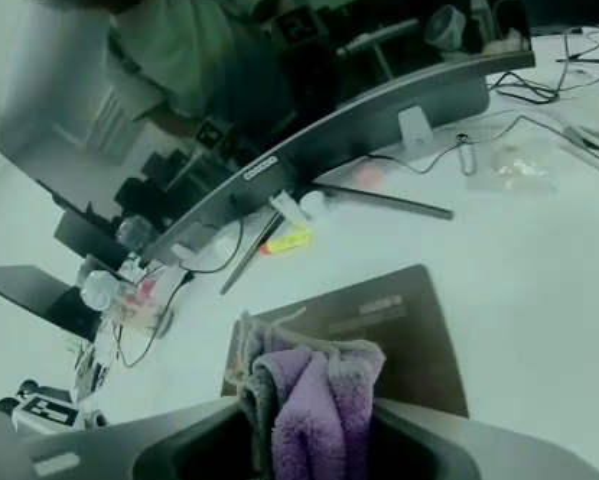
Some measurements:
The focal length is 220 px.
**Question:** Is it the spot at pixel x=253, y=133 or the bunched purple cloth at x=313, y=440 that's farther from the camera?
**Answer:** the spot at pixel x=253, y=133

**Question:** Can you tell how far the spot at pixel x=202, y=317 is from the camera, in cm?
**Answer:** roughly 33.5 centimeters

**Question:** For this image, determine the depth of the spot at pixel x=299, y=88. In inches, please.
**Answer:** roughly 7.5 inches

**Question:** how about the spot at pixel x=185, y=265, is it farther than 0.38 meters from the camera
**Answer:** yes

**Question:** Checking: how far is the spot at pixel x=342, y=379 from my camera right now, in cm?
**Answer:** roughly 7.2 centimeters

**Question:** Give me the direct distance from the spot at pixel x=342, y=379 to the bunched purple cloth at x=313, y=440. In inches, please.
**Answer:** roughly 1.0 inches

